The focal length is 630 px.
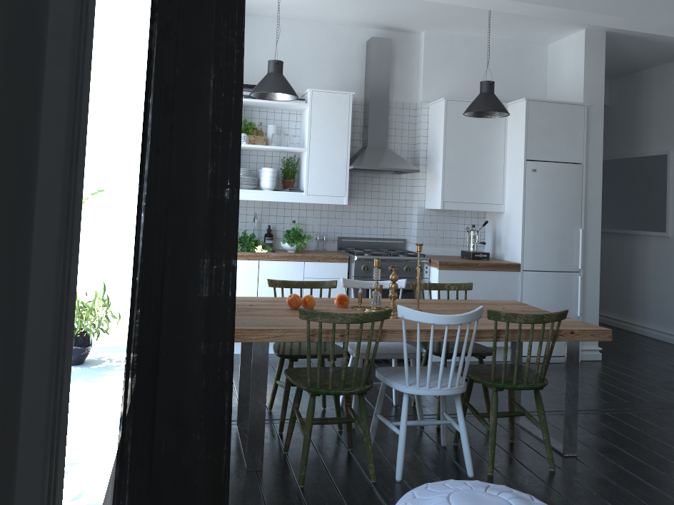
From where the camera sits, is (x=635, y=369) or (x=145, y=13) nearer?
(x=145, y=13)

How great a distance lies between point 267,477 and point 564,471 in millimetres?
1531

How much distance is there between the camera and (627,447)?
150 inches

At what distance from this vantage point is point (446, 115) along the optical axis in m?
5.76

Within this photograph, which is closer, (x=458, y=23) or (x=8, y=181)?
(x=8, y=181)

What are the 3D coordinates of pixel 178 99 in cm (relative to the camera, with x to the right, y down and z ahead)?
(-9, -8, 33)

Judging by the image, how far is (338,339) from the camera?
311 centimetres

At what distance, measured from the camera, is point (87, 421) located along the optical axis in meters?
1.55

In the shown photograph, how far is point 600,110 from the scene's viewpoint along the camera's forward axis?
5847mm

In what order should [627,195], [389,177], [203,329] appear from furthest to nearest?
1. [627,195]
2. [389,177]
3. [203,329]

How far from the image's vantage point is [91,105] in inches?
86.1

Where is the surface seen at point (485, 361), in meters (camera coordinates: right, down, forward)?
(1.32, 0.96, 5.77)

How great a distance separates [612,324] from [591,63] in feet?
11.6

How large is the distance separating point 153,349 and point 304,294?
532 cm

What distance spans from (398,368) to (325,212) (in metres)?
2.78

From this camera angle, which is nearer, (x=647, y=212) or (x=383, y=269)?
(x=383, y=269)

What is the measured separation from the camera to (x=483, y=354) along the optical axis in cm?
403

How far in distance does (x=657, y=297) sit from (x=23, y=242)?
25.2 ft

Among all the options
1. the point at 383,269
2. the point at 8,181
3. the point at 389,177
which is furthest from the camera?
the point at 389,177

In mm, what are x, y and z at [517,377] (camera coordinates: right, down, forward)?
(964, 660, 3471)

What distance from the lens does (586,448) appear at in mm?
3760

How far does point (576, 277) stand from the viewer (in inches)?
229

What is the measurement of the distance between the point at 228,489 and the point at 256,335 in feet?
8.62
